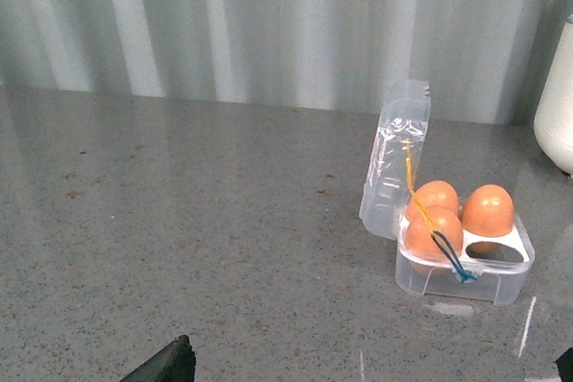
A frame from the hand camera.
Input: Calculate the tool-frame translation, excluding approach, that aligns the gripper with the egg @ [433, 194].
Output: 6.7 centimeters right, 6.2 centimeters down.
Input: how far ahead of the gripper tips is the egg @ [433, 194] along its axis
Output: 24.9 centimeters.
